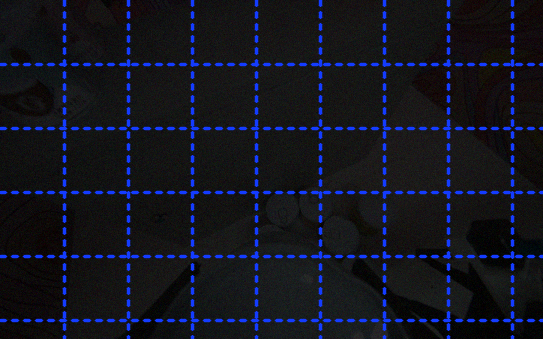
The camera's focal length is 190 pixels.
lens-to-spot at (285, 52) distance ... 0.208 m
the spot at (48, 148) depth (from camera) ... 0.170 m
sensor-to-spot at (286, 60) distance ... 0.201 m
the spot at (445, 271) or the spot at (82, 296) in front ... the spot at (445, 271)
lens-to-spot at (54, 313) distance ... 0.455 m
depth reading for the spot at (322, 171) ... 0.474 m
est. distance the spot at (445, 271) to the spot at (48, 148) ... 0.488 m
